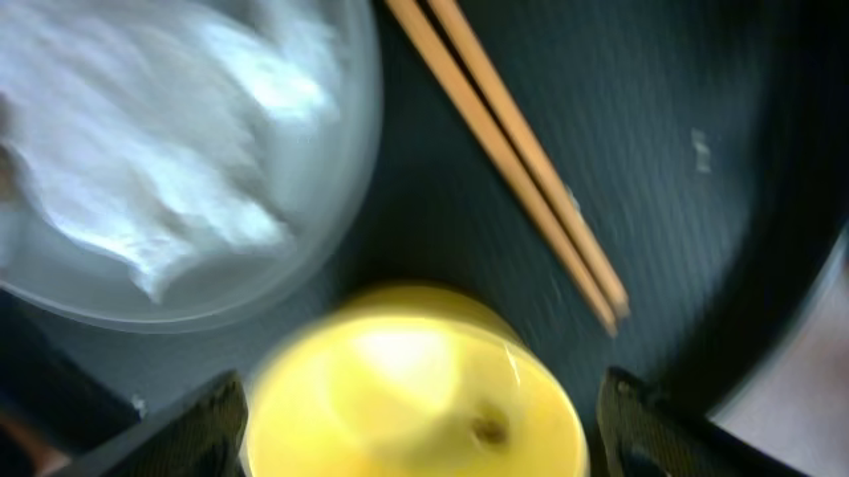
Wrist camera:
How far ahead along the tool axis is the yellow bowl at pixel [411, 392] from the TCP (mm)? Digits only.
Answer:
77
